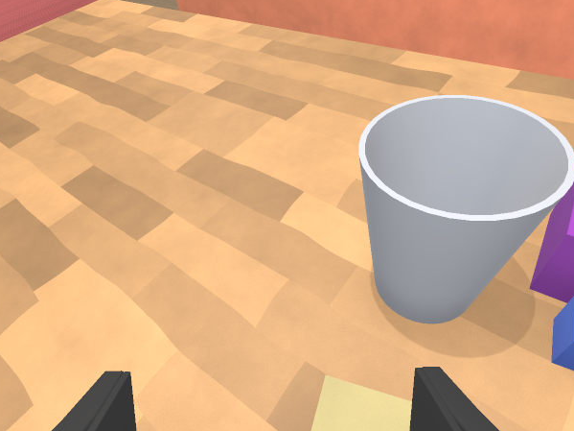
Of the cup at (460,178) and the spot at pixel (228,139), the one in front from the camera's view is the cup at (460,178).
Judging by eye, the spot at pixel (224,395) is 22 centimeters from the camera.
Relative to the camera, the spot at pixel (134,131) is deeper than the spot at pixel (566,365) by 23 centimeters.
Of the spot at pixel (502,294) and the spot at pixel (332,168), the one sitting further away is the spot at pixel (332,168).
In camera coordinates, the spot at pixel (366,147) has a depth of 19 centimeters.
The spot at pixel (228,139) lies at a distance from the cup at (460,178) of about 25 centimeters.
